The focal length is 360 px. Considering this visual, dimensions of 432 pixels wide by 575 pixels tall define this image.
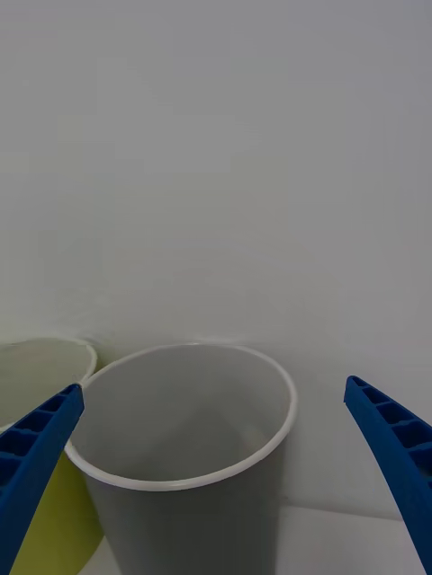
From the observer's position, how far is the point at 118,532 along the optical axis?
0.917ft

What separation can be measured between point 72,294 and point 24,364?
11.8 centimetres

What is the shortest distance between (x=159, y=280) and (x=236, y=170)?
0.14 metres

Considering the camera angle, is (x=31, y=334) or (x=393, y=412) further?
(x=31, y=334)

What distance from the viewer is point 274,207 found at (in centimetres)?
34.2

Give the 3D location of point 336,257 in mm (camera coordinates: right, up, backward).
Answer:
(120, 32, -342)

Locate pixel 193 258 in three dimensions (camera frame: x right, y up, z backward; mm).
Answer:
(-20, 34, -378)

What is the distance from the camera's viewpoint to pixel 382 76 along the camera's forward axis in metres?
0.29

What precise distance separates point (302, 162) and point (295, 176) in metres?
0.01

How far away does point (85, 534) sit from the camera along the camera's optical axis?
1.320 feet

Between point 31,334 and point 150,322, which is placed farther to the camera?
point 31,334

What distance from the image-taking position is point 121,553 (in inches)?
11.88

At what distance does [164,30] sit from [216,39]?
0.05 m

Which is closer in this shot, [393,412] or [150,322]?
[393,412]

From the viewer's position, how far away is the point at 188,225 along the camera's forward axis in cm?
36.9

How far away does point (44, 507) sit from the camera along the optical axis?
1.149 feet

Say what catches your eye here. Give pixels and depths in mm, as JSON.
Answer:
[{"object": "gray bin", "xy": [181, 450], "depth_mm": 411}, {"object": "light green bin", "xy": [45, 359], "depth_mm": 457}]

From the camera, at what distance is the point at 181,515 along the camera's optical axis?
0.24 meters
